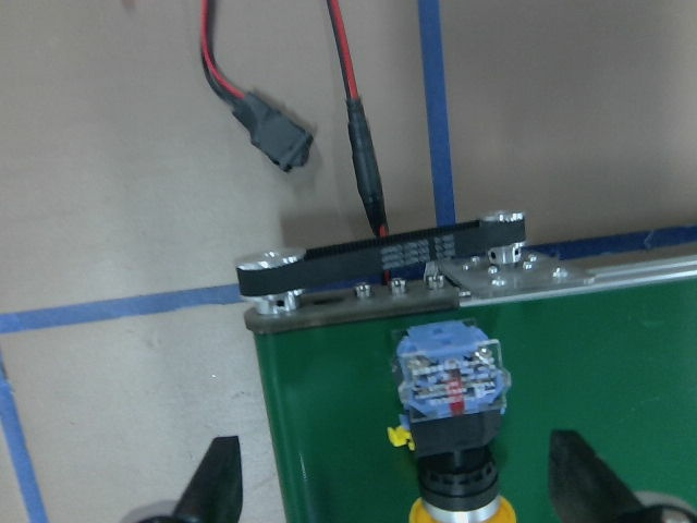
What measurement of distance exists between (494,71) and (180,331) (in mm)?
202

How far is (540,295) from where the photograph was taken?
0.631ft

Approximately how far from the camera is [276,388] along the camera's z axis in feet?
0.632

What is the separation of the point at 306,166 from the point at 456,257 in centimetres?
8.8

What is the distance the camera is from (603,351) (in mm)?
199

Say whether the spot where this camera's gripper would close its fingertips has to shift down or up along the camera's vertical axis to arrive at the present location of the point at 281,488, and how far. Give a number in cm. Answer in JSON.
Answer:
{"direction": "down", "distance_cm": 3.4}

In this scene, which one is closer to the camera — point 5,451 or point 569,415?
point 569,415

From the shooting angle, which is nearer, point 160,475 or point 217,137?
point 217,137

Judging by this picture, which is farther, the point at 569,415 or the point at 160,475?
the point at 160,475

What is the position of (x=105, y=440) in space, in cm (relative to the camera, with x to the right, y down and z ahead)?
(-13.1, 9.4, 26.8)

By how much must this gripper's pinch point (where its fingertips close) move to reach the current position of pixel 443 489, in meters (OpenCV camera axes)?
(0.022, 0.026, 0.026)

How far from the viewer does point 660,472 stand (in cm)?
21.1

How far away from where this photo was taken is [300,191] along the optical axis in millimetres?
248

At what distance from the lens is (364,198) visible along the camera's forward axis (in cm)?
24.5

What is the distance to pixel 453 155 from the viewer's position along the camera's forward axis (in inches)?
9.80

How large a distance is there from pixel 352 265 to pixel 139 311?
0.415 ft

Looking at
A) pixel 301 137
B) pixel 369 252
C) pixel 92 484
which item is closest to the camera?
pixel 369 252

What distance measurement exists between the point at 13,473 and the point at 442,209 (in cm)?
26.6

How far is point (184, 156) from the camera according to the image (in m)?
0.241

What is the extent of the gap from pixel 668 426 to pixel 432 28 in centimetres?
20.2

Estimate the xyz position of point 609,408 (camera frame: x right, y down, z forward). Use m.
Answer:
(0.104, 0.058, 0.204)

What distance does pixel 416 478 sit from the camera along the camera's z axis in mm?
204

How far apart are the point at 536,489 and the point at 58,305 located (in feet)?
0.783

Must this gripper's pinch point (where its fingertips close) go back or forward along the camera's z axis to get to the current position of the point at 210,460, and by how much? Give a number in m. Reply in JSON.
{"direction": "back", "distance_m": 0.030}

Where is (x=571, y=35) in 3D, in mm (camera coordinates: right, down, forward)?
(105, -109, 241)

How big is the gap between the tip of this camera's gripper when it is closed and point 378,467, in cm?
4.8

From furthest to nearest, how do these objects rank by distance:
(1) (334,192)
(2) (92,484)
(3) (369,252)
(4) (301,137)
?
(2) (92,484), (1) (334,192), (4) (301,137), (3) (369,252)
